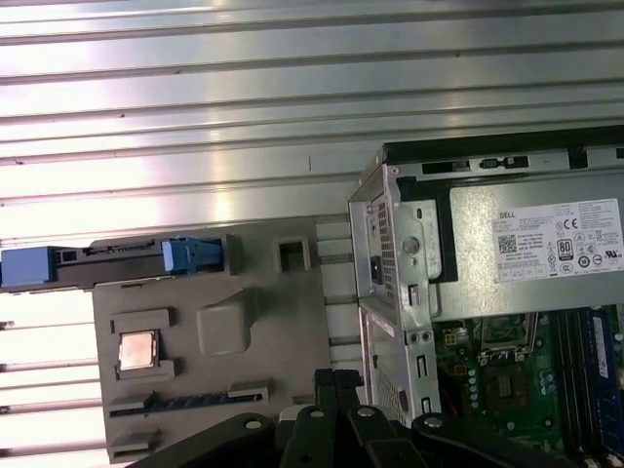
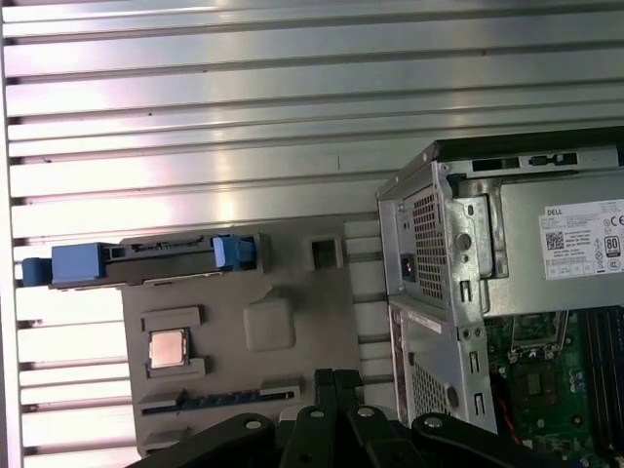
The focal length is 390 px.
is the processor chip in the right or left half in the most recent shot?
left
